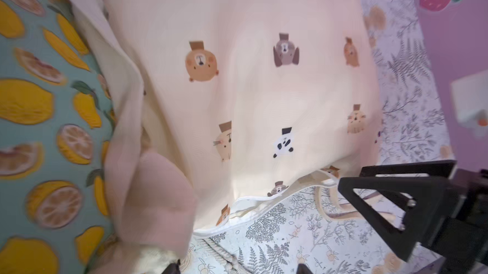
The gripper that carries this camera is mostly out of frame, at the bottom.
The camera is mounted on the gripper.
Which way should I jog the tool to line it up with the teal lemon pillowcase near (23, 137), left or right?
Left.
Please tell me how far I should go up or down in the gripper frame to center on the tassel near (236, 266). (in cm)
Down 15.1 cm.
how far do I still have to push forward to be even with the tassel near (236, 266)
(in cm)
11.1 cm.
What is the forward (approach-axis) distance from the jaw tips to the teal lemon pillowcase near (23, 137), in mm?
13 mm.
